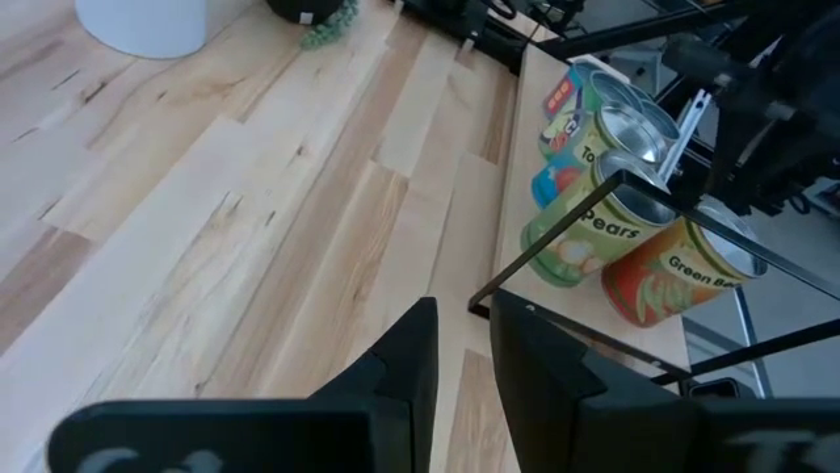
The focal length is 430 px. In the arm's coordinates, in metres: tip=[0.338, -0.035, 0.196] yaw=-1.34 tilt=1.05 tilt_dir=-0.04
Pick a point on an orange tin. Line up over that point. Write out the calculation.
Orange tin: pixel (670, 275)
Going straight down, the gripper lands at: (303, 453)
Gap right in the image: about 0.243 m
Gap up in the image: about 0.125 m
Image right, in the arm's axes = (cos(yaw), sin(yaw)) = (cos(-1.34), sin(-1.34)) = (0.229, -0.973)
Image up, in the arm's axes = (-sin(yaw), cos(yaw)) = (0.973, 0.229)
Move = gap right * image right + gap up * image up = 0.243 * (0.229, -0.973) + 0.125 * (0.973, 0.229) = (0.177, -0.208) m
Target = tip + move = (0.338, -0.035) + (0.177, -0.208) = (0.515, -0.243) m
Length of the move = sqrt(0.177^2 + (-0.208)^2) = 0.273 m
Already lined up (within 0.02 m)? 0.273 >= 0.02, so no
